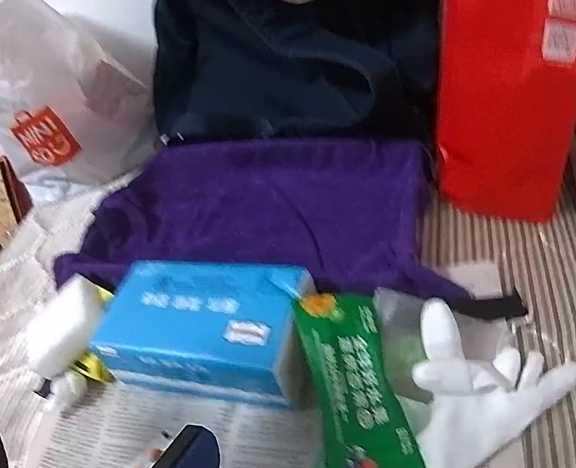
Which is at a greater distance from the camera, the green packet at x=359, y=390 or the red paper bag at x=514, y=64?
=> The red paper bag.
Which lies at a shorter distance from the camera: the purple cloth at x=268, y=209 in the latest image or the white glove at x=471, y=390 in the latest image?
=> The white glove.
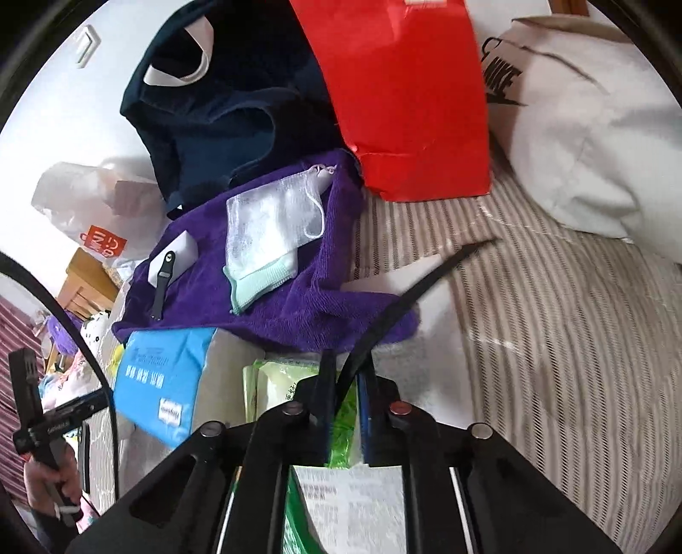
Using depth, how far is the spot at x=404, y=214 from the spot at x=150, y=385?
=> 9.8 in.
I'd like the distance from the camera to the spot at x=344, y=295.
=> 6.0 in.
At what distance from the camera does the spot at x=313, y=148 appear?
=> 10.4 in.
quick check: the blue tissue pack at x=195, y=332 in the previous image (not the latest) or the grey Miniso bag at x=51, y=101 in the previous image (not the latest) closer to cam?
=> The blue tissue pack.
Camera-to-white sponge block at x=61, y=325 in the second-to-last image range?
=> 12.9 in.
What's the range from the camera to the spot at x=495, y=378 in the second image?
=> 4.9 in.
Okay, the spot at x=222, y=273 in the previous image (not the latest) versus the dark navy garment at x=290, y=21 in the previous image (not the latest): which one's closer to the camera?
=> The spot at x=222, y=273 in the previous image (not the latest).
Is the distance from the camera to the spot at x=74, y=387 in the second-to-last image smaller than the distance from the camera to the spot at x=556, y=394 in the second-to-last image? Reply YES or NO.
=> NO.
